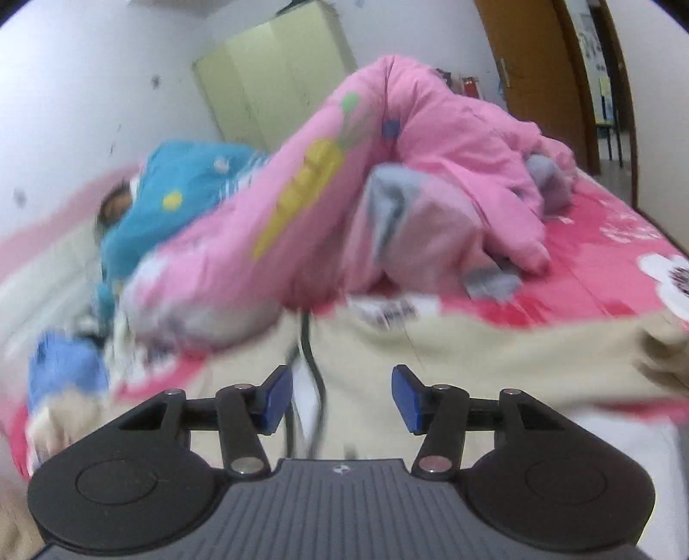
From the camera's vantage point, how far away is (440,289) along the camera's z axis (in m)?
0.479

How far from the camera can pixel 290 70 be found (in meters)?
1.598

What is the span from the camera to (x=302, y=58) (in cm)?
154.1

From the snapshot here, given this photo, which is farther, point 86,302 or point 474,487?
point 86,302

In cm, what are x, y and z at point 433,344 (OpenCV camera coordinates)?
(10.3, 5.6, 35.2)

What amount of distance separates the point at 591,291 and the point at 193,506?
1.523ft

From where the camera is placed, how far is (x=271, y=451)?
35.6 centimetres

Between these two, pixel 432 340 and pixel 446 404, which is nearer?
pixel 446 404

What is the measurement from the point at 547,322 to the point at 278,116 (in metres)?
1.960

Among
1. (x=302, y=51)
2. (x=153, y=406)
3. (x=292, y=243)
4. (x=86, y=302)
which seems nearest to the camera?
(x=153, y=406)

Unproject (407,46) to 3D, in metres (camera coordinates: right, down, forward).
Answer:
(0.427, -1.665, 1.644)

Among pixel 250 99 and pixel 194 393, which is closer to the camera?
pixel 194 393

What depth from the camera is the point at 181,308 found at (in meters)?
0.467

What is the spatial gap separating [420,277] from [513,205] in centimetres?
18.7

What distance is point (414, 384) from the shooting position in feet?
0.344

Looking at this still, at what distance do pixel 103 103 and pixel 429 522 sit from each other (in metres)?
2.214

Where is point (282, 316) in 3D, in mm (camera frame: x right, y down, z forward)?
(-110, 38, 568)

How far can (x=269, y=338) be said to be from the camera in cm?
51.6

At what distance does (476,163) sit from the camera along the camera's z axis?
18.05 inches

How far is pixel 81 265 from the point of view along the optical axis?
1.056 meters

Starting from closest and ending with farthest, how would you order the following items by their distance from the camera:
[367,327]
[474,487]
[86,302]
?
[474,487] < [367,327] < [86,302]

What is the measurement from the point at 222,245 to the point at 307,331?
190mm

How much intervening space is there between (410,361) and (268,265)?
0.278 meters
